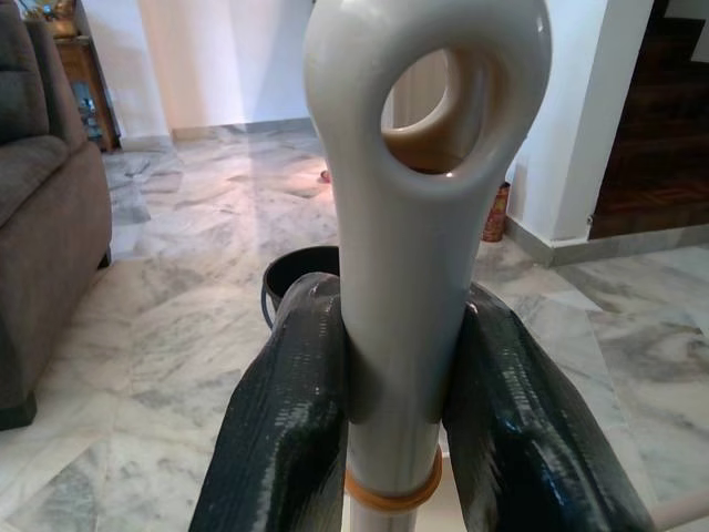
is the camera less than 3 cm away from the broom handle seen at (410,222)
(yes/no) No.
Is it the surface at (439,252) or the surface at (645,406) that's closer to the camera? The surface at (439,252).
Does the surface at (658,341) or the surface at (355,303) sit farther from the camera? The surface at (658,341).
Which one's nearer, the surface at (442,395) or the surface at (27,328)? The surface at (442,395).
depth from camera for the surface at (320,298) 8.1 cm.
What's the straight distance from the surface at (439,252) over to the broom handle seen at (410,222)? 0.6 cm.
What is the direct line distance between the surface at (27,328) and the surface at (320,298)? 114.3 cm.
